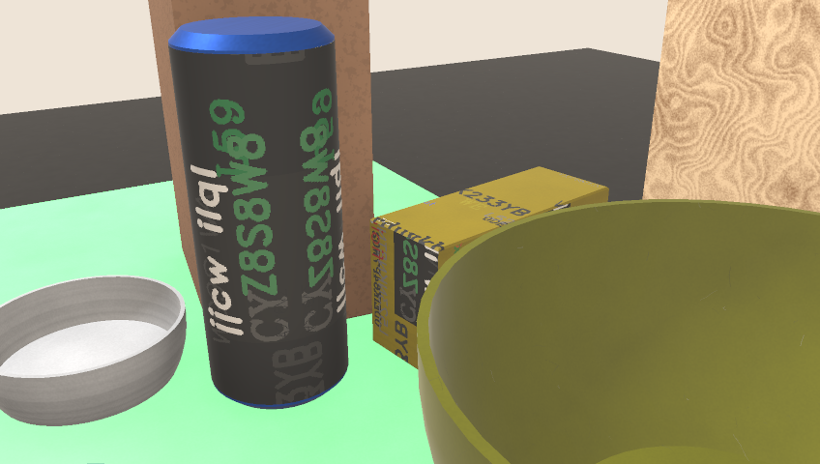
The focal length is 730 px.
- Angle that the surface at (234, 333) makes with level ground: 90°
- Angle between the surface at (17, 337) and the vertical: 16°
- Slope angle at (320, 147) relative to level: 90°
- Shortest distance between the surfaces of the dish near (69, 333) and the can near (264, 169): 10 mm
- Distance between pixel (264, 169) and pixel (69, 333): 142 mm
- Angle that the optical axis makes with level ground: 23°
